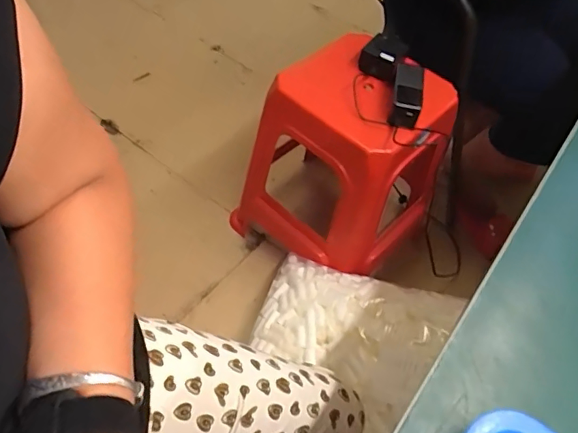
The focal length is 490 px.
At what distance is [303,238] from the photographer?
1.146 m

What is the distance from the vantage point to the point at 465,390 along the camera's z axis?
359 millimetres

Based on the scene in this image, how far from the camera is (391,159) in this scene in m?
0.906

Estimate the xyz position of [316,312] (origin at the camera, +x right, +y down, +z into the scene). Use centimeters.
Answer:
(5.3, 19.0, 98.0)

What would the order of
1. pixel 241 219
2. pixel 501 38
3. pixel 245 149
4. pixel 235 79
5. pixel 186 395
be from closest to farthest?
pixel 186 395, pixel 501 38, pixel 241 219, pixel 235 79, pixel 245 149

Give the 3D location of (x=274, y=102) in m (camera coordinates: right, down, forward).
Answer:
(-0.031, -0.237, 1.020)

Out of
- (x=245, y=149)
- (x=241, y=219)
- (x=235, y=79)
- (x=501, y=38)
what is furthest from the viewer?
(x=245, y=149)

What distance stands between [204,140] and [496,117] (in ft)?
4.377

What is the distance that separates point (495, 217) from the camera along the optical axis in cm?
132.8

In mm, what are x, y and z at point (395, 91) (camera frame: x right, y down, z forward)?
(212, -250, 987)

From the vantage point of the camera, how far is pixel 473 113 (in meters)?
1.373

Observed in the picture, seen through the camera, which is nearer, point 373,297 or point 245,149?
point 373,297

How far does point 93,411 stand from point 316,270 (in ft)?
2.749

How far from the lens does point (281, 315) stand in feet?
3.284

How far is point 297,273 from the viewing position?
108.2 cm

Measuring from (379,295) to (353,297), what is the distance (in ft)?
0.176

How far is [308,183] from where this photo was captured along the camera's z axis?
59.44 inches

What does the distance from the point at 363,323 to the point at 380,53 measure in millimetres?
551

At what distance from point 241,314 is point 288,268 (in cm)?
17.3

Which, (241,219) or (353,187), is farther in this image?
(241,219)

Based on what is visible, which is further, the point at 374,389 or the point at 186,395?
the point at 374,389

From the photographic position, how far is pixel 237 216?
4.458ft

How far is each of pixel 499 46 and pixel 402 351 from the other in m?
0.731
